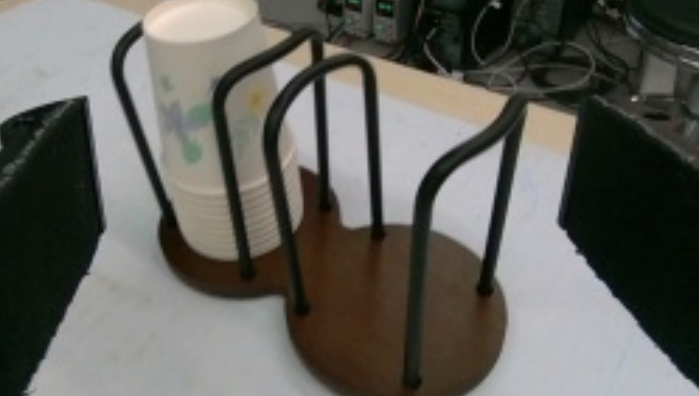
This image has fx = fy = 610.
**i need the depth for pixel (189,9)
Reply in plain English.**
The scene depth at pixel (189,9) is 0.279 meters.

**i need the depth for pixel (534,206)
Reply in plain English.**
The scene depth at pixel (534,206) is 0.370 meters.

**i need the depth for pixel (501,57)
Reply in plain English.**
The scene depth at pixel (501,57) is 1.773 meters.

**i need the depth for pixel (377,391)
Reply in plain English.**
The scene depth at pixel (377,391) is 0.270 meters.

